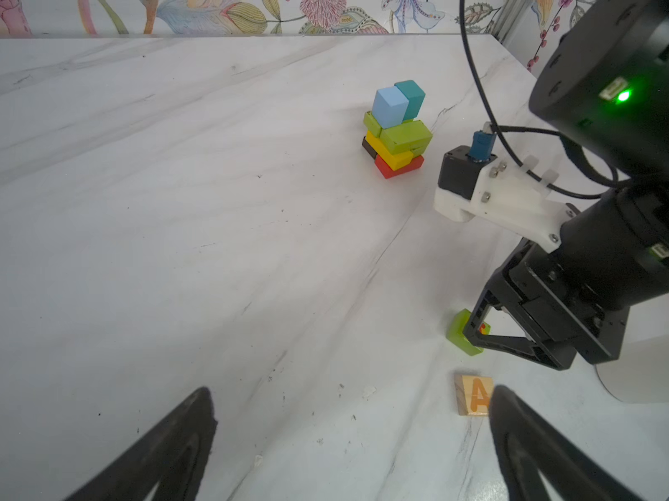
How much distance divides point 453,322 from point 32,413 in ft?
1.100

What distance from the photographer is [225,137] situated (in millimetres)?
355

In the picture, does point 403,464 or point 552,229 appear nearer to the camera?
point 552,229

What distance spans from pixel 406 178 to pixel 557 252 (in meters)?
0.224

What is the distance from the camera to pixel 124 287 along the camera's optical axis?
258 mm

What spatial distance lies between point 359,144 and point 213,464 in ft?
1.157

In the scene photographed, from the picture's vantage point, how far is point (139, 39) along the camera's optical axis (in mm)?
418

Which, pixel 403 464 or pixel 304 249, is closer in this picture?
pixel 403 464

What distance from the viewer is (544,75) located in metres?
0.131

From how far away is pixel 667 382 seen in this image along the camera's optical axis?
226 millimetres

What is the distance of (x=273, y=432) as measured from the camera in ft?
0.730

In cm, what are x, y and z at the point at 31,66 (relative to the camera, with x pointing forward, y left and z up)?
(36.3, 36.8, 21.0)

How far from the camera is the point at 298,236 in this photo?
305mm

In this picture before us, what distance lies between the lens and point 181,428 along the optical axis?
0.270 feet

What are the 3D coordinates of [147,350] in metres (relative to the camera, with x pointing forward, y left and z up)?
(0.237, 0.148, -0.075)

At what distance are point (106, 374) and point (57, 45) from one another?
419 millimetres

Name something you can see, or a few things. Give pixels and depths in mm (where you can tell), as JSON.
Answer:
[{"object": "green red-marked cube", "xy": [459, 330]}, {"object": "tower", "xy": [397, 130], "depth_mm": 338}]

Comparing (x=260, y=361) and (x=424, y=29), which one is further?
(x=424, y=29)
